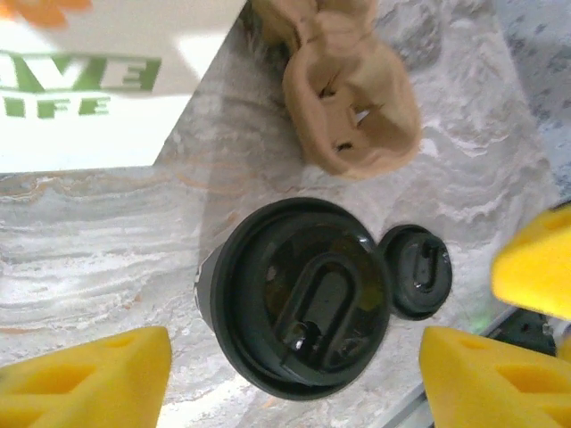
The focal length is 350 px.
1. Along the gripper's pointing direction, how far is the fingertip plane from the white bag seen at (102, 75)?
I'd say 5.5 centimeters.
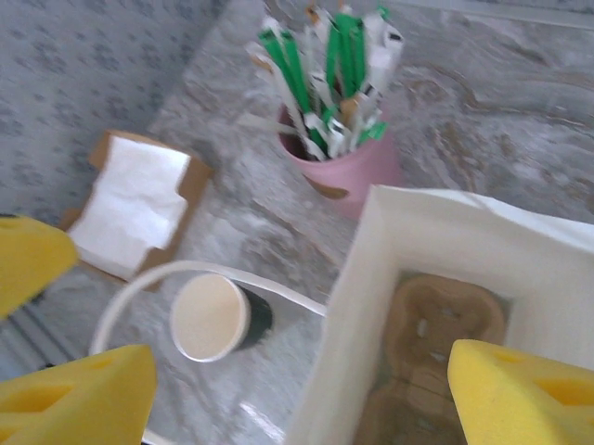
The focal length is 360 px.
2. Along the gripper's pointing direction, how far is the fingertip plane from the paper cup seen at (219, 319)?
I'd say 22.2 centimeters.
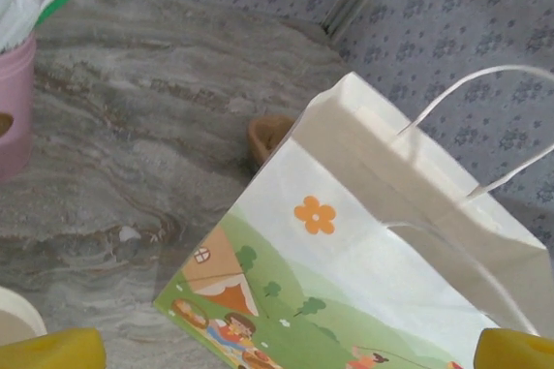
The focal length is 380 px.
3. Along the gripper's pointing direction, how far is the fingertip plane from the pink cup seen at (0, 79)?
I'd say 21.3 centimeters.
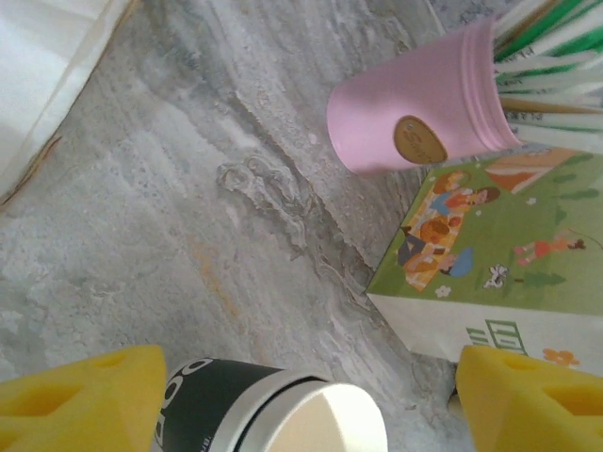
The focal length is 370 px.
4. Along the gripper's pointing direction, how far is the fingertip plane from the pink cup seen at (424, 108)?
I'd say 23.3 centimeters.
